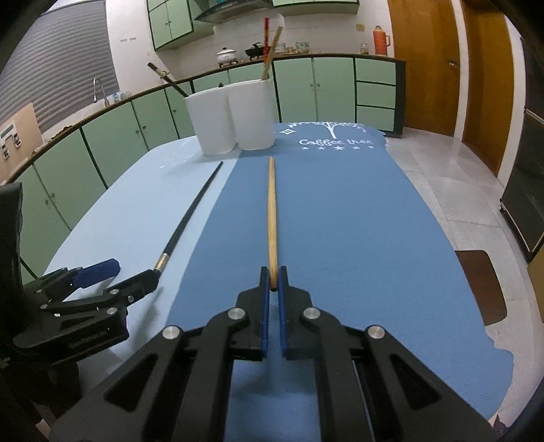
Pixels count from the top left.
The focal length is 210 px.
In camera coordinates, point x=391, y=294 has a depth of 5.1 in.
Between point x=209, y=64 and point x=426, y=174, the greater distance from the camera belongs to point x=209, y=64.
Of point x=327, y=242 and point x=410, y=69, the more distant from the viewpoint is point x=410, y=69.
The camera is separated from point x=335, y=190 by 9.1 in.
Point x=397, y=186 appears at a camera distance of 8.8 in.
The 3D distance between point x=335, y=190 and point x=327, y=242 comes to 3.2 in.
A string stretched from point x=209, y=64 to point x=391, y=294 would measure 117.2 in.
